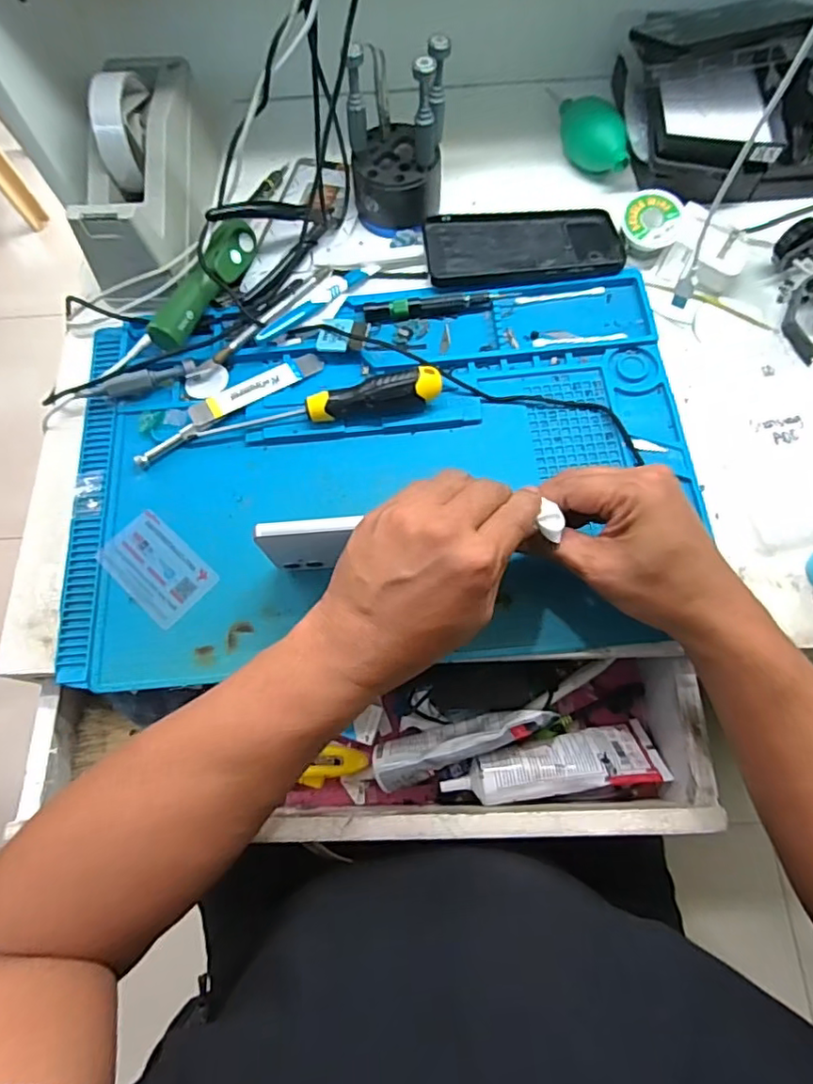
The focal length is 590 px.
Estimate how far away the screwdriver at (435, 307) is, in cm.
49.5
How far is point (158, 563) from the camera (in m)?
0.431
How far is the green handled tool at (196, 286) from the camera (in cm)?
49.3
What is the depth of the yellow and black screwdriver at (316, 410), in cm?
45.3
